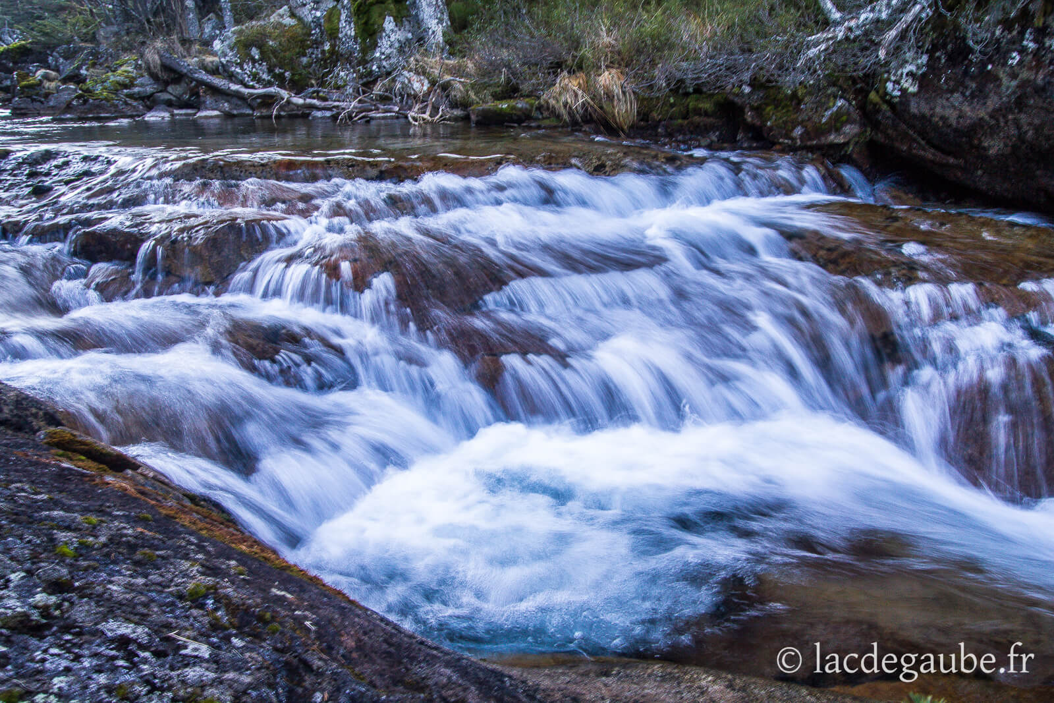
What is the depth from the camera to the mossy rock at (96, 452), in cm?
203.9
